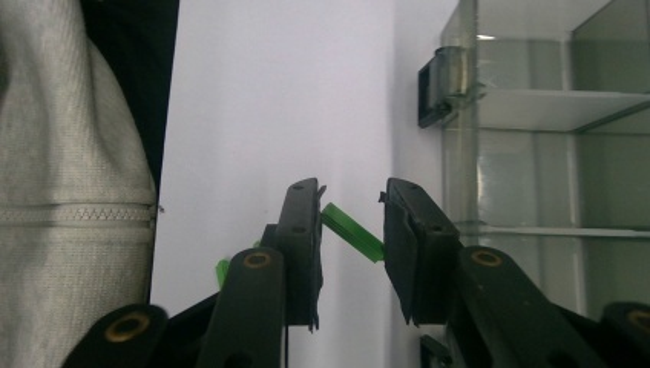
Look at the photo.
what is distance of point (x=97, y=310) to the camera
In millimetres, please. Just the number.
165
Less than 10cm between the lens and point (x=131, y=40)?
nope
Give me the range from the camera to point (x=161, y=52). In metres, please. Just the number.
0.246
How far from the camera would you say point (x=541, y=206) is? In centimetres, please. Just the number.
15.3
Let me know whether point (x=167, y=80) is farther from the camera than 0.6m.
nope
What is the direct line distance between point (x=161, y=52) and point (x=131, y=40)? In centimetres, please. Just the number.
2.5
